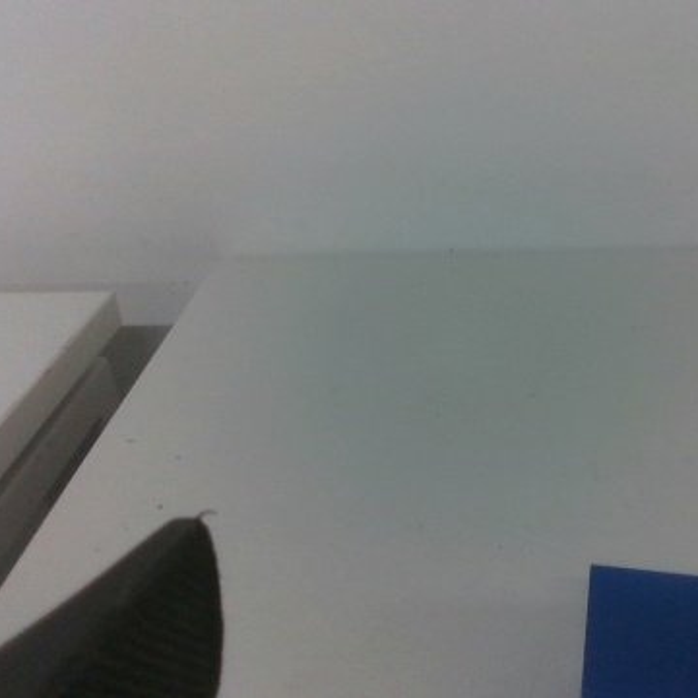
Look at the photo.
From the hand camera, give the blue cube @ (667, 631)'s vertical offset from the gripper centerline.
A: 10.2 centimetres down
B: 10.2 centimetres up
A: 10.2 centimetres down

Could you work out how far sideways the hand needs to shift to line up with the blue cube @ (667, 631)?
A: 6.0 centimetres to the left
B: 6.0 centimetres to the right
B: 6.0 centimetres to the right

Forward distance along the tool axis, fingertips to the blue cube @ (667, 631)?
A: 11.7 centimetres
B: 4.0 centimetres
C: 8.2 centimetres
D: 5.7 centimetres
A: 11.7 centimetres

